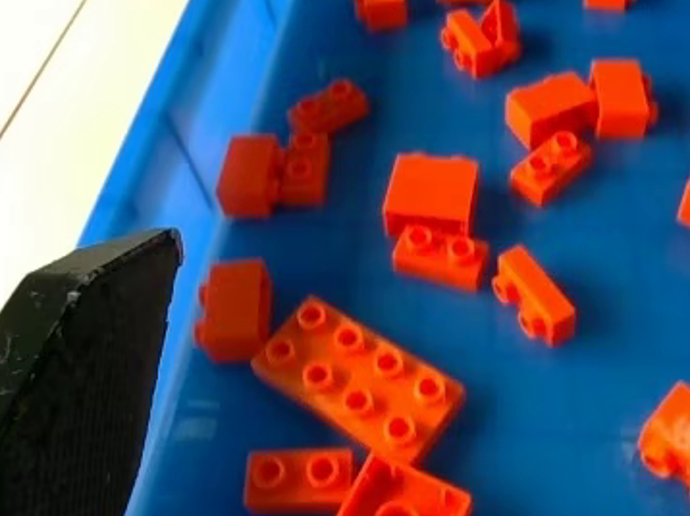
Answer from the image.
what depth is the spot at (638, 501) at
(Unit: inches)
8.0 inches
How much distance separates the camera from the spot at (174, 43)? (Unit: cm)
26.3 centimetres
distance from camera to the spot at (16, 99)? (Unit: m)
0.346 metres
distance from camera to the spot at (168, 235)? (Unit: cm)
9.6 centimetres
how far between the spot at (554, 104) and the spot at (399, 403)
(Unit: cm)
12.8 centimetres
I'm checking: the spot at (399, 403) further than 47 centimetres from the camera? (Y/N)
N
